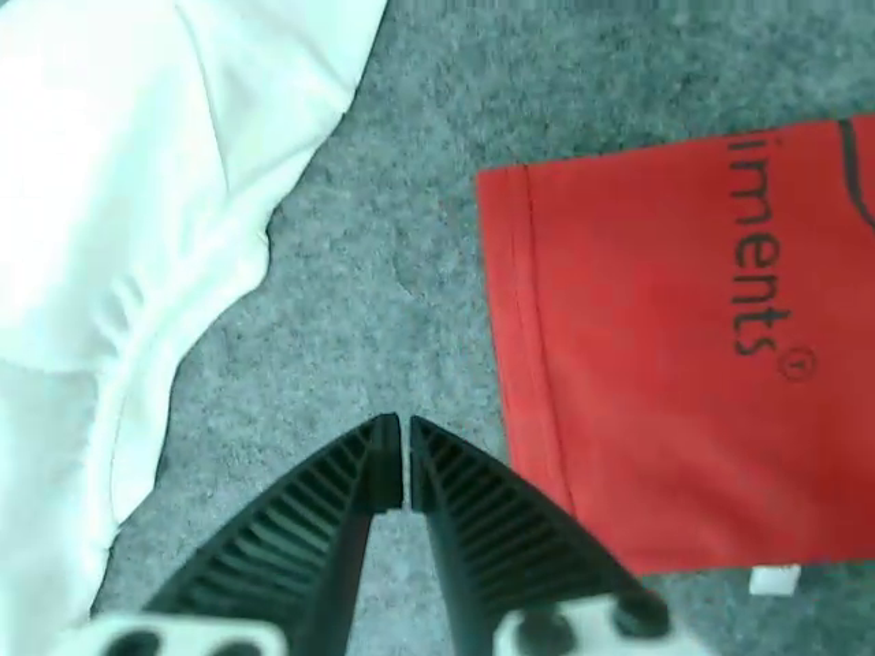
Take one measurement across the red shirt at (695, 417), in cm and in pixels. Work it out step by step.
Physical size ≈ 15.1 cm
Edge pixels: (675, 143), (707, 567)
Apparent size = √((707 − 675)² + (567 − 143)²) = 425 px
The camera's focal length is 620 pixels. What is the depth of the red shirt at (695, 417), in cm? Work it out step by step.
Depth = focal length × physical size ÷ apparent size = 620 × 15.1 ÷ 425 = 22.0 cm
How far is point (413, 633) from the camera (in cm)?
24.3
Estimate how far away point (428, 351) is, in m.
0.224
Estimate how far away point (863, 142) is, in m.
0.196
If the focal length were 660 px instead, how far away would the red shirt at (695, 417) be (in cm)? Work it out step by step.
Depth = focal length × physical size ÷ apparent size = 660 × 15.1 ÷ 425 = 23.4 cm
